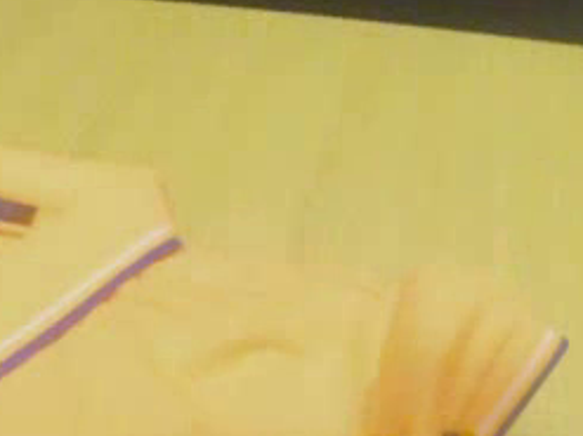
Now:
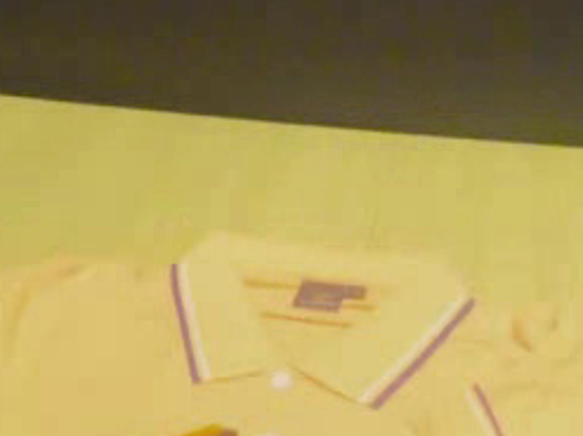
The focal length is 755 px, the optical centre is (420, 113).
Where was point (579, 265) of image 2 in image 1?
[366, 195]
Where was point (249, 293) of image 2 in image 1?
out of view
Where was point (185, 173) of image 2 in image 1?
out of view
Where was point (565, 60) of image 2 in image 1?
out of view
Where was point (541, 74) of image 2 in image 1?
out of view
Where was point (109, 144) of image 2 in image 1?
out of view
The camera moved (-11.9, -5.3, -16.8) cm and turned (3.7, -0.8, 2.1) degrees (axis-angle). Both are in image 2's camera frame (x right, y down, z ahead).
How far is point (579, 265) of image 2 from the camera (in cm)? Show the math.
Same point in image 1: (366, 195)
Lens distortion: too large to triangulate
Estimated depth ≈ 47.3 cm
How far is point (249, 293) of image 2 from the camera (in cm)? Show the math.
Same point in image 1: out of view, so can't triangulate
Estimated depth ≈ 42.6 cm
